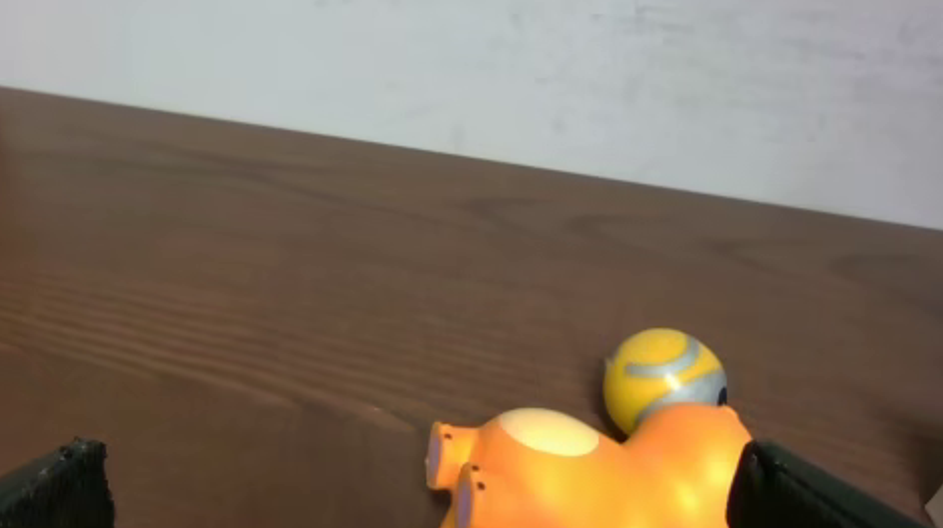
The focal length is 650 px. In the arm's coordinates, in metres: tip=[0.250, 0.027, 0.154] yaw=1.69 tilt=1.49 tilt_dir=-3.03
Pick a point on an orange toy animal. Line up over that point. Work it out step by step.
Orange toy animal: pixel (577, 507)
Where the gripper would land: below the picture
Gap right in the picture ≈ 0.068 m
Gap up in the picture ≈ 0.078 m
Picture right, in the arm's axes = (cos(yaw), sin(yaw)) = (cos(1.69), sin(1.69)) = (-0.119, 0.993)
Picture up, in the arm's axes = (-sin(yaw), cos(yaw)) = (-0.993, -0.119)
Move = gap right × picture right + gap up × picture up = 0.068 × (-0.119, 0.993) + 0.078 × (-0.993, -0.119) = (-0.086, 0.058) m
Goal = tip + move = (0.250, 0.027) + (-0.086, 0.058) = (0.164, 0.085) m
Distance to move = √((-0.086)² + 0.058²) = 0.104 m
Lined up before the move (within 0.02 m)? 0.104 ≥ 0.02, so no
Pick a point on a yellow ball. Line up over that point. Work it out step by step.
Yellow ball: pixel (667, 373)
Where the gripper would land: below the picture
Gap right in the picture ≈ 0.130 m
Gap up in the picture ≈ 0.163 m
Picture right, in the arm's axes = (cos(yaw), sin(yaw)) = (cos(1.69), sin(1.69)) = (-0.119, 0.993)
Picture up, in the arm's axes = (-sin(yaw), cos(yaw)) = (-0.993, -0.119)
Move = gap right × picture right + gap up × picture up = 0.130 × (-0.119, 0.993) + 0.163 × (-0.993, -0.119) = (-0.177, 0.110) m
Goal = tip + move = (0.250, 0.027) + (-0.177, 0.110) = (0.073, 0.137) m
Distance to move = √((-0.177)² + 0.110²) = 0.208 m
Lined up before the move (within 0.02 m)? 0.208 ≥ 0.02, so no
